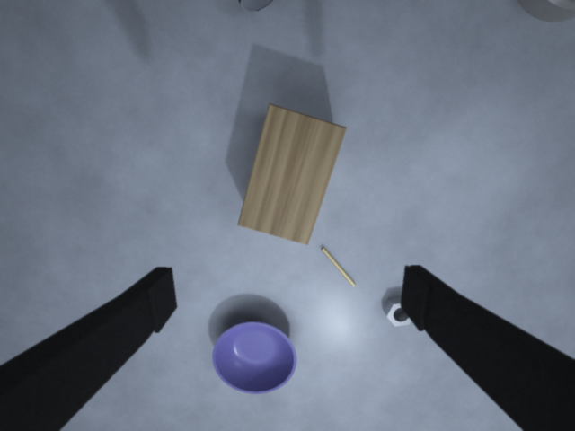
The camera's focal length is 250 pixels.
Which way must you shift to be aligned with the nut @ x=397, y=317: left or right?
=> right
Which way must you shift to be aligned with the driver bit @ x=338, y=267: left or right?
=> right
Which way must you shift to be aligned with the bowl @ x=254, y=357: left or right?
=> left
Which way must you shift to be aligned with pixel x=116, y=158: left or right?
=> left
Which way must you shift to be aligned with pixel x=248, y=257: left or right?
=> left
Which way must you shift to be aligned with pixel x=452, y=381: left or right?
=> right
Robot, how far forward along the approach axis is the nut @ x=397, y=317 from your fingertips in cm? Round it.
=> 12cm
